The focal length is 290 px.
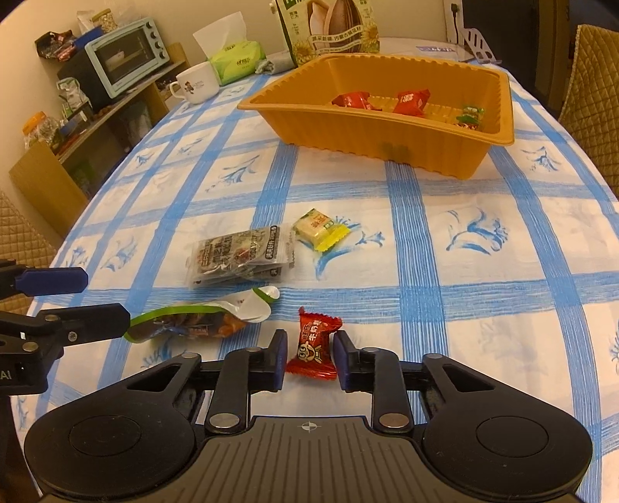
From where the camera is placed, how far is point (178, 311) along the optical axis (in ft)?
0.567

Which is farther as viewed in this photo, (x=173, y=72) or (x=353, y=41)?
(x=173, y=72)

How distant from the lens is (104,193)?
0.402m

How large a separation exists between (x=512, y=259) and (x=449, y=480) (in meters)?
0.190

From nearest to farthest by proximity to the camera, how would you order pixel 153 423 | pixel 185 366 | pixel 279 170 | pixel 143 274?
1. pixel 153 423
2. pixel 185 366
3. pixel 143 274
4. pixel 279 170

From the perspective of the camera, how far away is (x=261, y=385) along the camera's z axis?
0.282 ft

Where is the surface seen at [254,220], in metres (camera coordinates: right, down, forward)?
(-0.049, -0.042, 0.252)

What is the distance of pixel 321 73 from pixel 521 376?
422 mm

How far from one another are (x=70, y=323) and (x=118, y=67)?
1.302m

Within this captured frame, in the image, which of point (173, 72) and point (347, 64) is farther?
point (173, 72)

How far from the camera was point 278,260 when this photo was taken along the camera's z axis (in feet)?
0.640

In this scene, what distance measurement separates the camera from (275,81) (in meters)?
0.304

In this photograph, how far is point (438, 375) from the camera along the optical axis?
7.3 centimetres

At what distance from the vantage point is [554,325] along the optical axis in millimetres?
139

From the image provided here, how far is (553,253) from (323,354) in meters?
0.194

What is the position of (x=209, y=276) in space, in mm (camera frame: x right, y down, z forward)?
(-73, 6, 203)

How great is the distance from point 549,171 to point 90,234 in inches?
23.07

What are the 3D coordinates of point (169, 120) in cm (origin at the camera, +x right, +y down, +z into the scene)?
(-31.2, -32.8, 53.1)

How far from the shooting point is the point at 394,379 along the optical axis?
7.4 centimetres

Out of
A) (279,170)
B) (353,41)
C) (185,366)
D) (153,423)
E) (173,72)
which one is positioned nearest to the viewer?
(153,423)

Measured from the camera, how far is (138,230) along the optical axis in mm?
294

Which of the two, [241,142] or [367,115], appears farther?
[241,142]

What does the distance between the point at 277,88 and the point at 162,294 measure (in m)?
0.266
